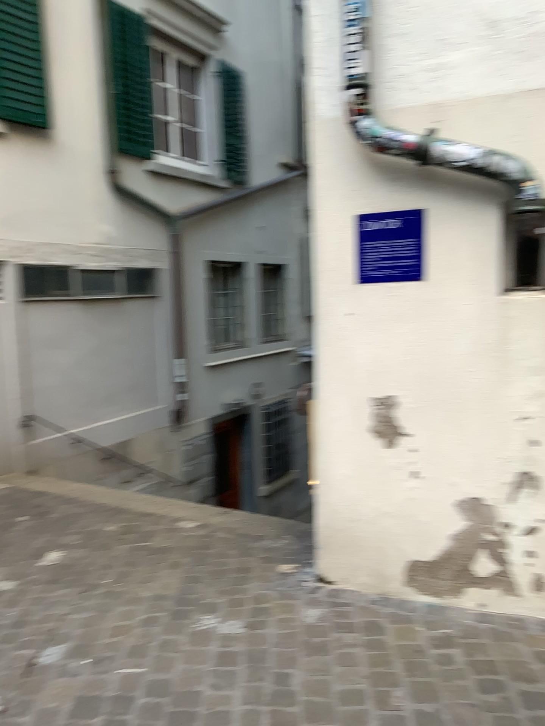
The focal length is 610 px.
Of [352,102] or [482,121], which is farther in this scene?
[352,102]

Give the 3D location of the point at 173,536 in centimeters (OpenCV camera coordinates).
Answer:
(-53, 98, 329)

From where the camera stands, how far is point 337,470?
2.62m

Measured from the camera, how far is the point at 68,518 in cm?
362

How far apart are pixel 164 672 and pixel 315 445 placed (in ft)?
3.52

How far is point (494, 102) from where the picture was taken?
2258mm

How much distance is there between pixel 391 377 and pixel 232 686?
128 cm

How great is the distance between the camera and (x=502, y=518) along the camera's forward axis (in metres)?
2.37

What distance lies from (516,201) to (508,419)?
2.69ft

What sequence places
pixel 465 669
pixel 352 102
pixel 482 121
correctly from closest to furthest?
pixel 465 669 → pixel 482 121 → pixel 352 102

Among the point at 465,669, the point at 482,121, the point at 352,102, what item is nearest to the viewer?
the point at 465,669

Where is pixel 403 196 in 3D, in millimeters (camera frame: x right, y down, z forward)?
(522, -632, 2406)

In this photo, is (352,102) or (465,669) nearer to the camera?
(465,669)

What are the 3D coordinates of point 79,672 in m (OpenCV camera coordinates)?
(-0.65, 1.08, 2.06)

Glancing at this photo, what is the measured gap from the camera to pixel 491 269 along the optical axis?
2.31 m

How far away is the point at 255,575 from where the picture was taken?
2.76m

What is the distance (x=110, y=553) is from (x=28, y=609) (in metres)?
0.61

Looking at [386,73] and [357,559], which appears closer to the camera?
[386,73]

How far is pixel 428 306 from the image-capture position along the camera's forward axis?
2.42m

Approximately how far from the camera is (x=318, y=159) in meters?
2.51

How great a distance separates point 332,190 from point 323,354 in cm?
69

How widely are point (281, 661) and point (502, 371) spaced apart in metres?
1.34

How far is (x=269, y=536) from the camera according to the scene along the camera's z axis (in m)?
3.27
